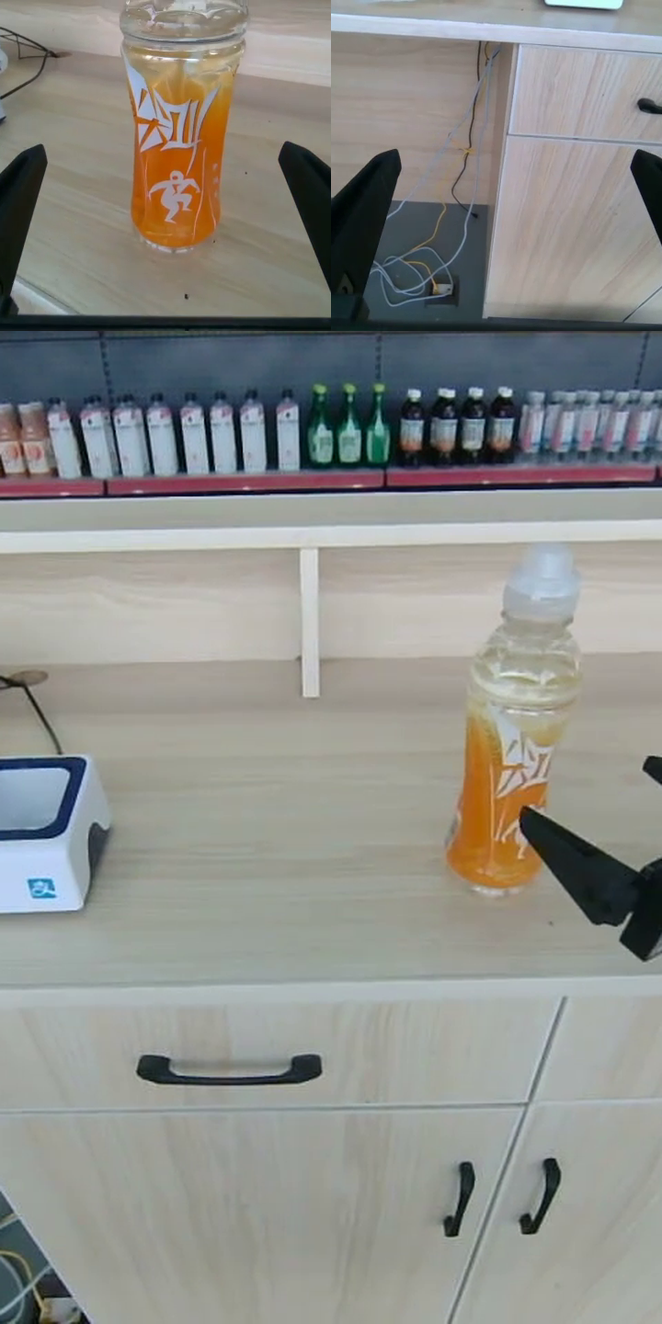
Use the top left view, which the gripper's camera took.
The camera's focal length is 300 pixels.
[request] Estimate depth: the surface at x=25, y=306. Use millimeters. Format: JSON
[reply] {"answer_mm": 210}
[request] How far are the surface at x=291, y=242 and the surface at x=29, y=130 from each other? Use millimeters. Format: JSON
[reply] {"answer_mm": 346}
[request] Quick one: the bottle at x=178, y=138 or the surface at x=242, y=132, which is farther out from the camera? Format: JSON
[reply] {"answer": "surface at x=242, y=132"}
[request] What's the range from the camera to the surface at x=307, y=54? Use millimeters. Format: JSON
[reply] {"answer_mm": 494}
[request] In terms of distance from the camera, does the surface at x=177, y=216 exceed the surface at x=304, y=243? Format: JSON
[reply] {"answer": false}
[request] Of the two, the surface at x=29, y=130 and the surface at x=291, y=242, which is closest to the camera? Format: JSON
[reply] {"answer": "surface at x=291, y=242"}
